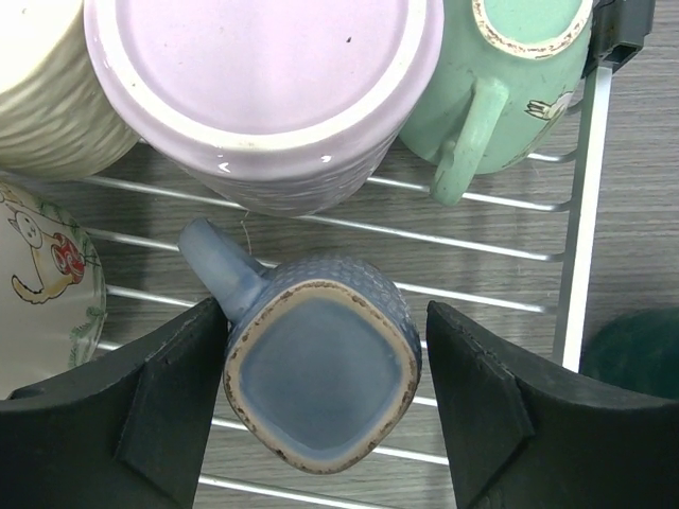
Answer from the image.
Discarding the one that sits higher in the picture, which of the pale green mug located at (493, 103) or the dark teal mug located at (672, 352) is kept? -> The dark teal mug.
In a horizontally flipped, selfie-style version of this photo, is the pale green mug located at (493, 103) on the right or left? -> Left.
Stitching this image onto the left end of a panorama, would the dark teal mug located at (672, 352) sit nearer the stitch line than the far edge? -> Yes.
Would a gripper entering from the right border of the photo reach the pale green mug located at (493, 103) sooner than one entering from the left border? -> Yes.
